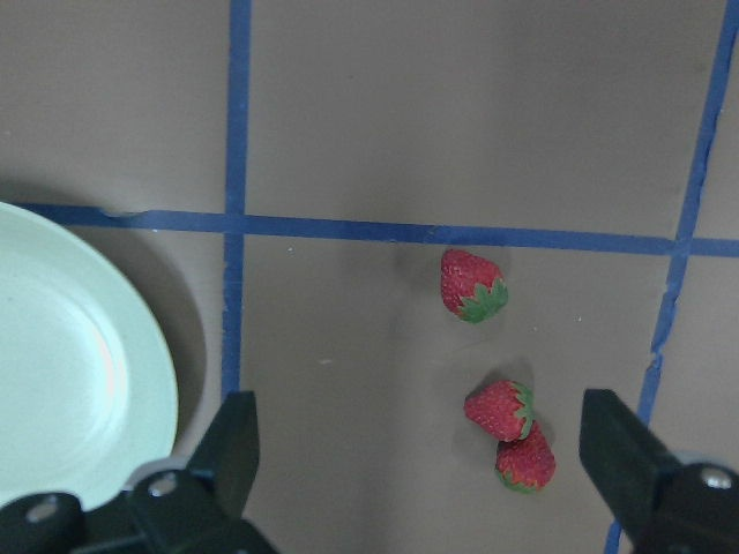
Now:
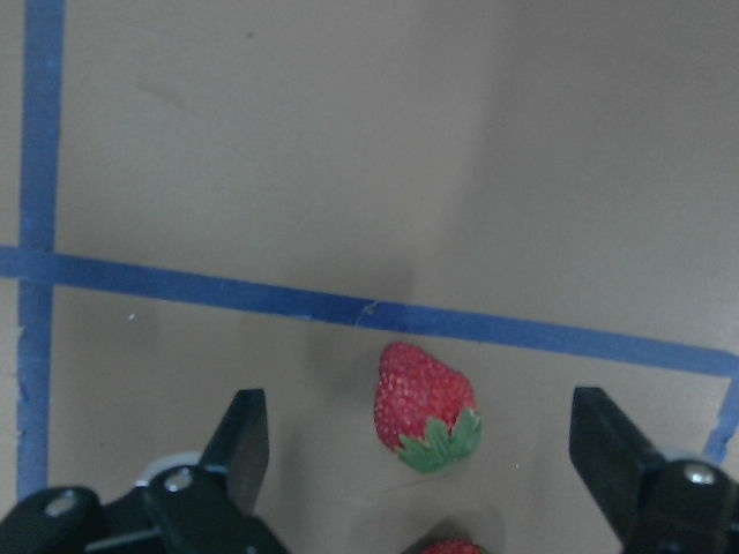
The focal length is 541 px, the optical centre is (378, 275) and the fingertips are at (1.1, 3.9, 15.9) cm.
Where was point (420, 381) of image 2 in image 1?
[468, 266]
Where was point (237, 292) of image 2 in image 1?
[351, 229]
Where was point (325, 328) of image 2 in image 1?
[405, 246]
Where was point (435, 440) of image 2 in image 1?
[481, 297]
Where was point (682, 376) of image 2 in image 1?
[637, 257]
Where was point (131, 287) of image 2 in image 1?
[289, 232]
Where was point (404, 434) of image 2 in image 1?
[462, 296]
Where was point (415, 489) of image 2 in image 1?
[471, 349]
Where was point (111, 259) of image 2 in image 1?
[277, 215]
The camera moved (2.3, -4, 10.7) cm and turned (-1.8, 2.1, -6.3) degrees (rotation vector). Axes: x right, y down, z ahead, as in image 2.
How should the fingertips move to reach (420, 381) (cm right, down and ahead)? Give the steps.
Same point in image 1: (468, 266)
Lens distortion: small
Corrected for the turn = (468, 266) rotated by (1.8, -2.1, 6.3) degrees = (449, 258)
Parallax in y = 258 - 381 = -123 px
Pixels from centre = 258 - 275 = -17 px
Depth = (focal length × move down - pixels from centre × move ahead) / parallax = (541 × (-4) - (-17) × 10.7) / (-123) = (-2164 - (-181.9)) / (-123) = -1982.1 / (-123) = 16.1 cm
Right of the camera = (x - centre x) × depth / focal length = (420 - 378) × 16.1 / 541 = 1.2 cm
Down from the camera = (y - centre y) × depth / focal length = (381 - 275) × 16.1 / 541 = 3.2 cm
Offset = (right, down, depth) - fingertips = (1.2, 3.2, 16.1) - (1.1, 3.9, 15.9) = (0.1, -0.7, 0.2) cm
Between the fingers? yes
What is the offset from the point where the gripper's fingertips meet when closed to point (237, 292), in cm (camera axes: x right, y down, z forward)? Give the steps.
Same point in image 1: (351, 229)
Lens distortion: small
Corrected for the turn = (351, 229) rotated by (1.8, -2.1, 6.3) degrees = (337, 208)
Parallax in x = 337 - 237 = 100 px
Pixels from centre = 337 - 378 = -41 px
Depth = (focal length × move right - pixels from centre × move ahead) / parallax = (541 × 2.3 - (-41) × 10.7) / 100 = (1244.3 - (-438.7)) / 100 = 1683 / 100 = 16.8 cm
Right of the camera = (x - centre x) × depth / focal length = (237 - 378) × 16.8 / 541 = -4.4 cm
Down from the camera = (y - centre y) × depth / focal length = (292 - 275) × 16.8 / 541 = 0.5 cm
Offset = (right, down, depth) - fingertips = (-4.4, 0.5, 16.8) - (1.1, 3.9, 15.9) = (-5.5, -3.4, 0.9) cm
Between the fingers? no
